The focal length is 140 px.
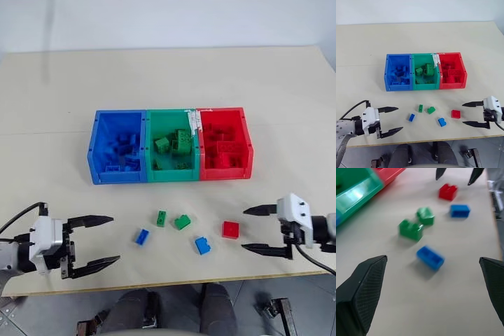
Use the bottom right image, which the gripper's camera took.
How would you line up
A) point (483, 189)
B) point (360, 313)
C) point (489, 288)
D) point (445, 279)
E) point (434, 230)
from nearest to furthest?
point (360, 313) < point (489, 288) < point (445, 279) < point (434, 230) < point (483, 189)

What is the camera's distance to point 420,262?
17.9cm

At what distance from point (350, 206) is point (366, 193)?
4.3 cm

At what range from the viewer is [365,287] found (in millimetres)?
65

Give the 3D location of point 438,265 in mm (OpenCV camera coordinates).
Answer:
(22, 16, 165)

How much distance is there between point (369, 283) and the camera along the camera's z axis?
69 millimetres

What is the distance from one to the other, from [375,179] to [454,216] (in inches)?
6.20

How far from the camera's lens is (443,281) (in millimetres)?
158

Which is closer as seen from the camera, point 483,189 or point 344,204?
point 344,204

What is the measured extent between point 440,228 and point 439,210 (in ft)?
0.180

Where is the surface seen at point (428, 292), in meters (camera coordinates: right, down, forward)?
(0.010, 0.044, 0.150)

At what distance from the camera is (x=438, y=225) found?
23.4cm

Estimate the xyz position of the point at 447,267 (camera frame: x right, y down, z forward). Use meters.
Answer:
(0.034, 0.020, 0.171)

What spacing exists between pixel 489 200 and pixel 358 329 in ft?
1.077

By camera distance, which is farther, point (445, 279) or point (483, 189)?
point (483, 189)

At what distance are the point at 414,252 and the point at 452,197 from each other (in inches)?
6.64

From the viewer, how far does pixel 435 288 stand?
0.153 meters

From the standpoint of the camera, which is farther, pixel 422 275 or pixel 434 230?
pixel 434 230

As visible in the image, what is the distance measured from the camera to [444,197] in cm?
29.3

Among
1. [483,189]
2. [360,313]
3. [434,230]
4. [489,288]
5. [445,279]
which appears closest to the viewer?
[360,313]

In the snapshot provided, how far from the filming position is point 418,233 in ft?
0.655

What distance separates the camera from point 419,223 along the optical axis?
236 millimetres

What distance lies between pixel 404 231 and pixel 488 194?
0.768 ft
